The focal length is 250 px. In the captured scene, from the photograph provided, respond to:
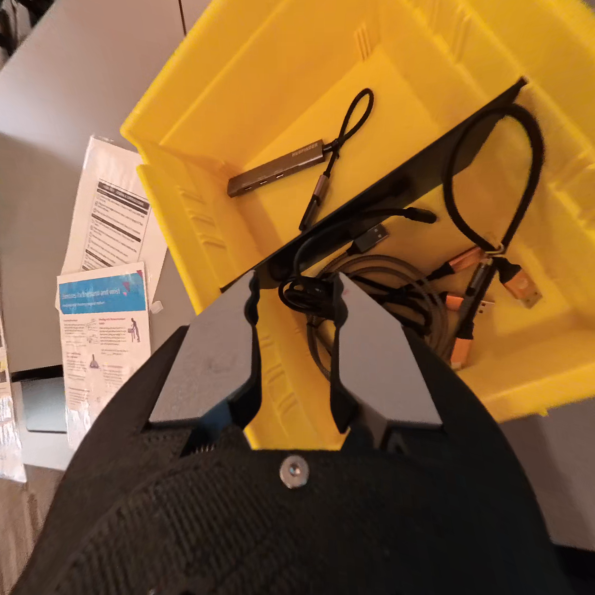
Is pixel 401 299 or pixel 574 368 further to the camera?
pixel 401 299

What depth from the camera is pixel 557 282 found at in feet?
0.527

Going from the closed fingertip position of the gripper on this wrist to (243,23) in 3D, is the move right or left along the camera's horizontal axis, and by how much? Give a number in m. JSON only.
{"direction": "left", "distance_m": 0.034}

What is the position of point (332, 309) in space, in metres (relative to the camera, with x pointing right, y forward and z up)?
(0.030, 0.208, -0.010)

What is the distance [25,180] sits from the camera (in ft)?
1.492

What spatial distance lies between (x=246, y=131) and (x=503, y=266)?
9.12 inches

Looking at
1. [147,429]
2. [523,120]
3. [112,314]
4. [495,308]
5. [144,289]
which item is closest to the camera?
[147,429]

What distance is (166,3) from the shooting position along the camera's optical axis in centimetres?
30.8

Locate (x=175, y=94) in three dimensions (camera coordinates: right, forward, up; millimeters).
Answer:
(-88, 180, 146)

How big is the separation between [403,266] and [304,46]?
0.181 meters

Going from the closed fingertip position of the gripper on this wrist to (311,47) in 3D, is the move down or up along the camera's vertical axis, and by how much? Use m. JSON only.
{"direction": "up", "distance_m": 0.173}

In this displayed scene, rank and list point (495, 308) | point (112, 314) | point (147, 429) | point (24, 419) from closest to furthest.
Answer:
point (147, 429) < point (495, 308) < point (112, 314) < point (24, 419)

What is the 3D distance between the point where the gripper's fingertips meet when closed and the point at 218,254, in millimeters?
79

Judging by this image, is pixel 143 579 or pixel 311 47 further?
pixel 311 47

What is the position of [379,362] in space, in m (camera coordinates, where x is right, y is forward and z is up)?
(0.026, 0.078, -0.020)

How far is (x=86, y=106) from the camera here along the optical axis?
37.6 cm

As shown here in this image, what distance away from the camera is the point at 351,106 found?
21.3 cm

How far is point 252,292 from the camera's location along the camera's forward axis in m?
0.113

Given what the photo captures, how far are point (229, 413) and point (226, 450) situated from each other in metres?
0.015

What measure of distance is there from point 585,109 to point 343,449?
15.6 cm

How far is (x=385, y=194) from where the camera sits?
0.158 metres

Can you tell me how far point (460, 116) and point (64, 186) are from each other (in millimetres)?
544

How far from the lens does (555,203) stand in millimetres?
132

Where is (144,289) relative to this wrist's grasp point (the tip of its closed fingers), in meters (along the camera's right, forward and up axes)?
(-0.201, 0.177, -0.005)

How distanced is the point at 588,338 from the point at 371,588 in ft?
0.640

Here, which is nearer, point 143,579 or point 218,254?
point 143,579

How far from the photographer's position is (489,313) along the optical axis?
0.595ft
